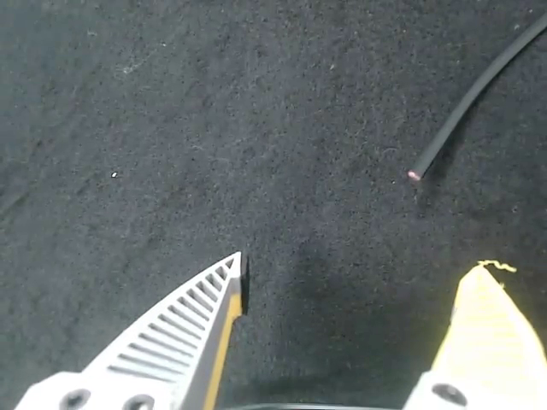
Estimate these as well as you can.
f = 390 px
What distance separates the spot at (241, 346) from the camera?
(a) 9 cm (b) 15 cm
(b)
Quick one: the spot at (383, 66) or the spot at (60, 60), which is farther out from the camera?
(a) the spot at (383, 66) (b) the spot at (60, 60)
(b)
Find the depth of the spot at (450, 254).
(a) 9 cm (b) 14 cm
(b)
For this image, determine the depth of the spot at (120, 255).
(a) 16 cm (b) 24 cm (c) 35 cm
(a)
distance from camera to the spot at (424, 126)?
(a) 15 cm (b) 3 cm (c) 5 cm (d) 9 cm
(a)
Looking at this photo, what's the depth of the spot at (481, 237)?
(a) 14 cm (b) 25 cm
(a)
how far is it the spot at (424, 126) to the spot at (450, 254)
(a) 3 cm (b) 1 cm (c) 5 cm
(c)
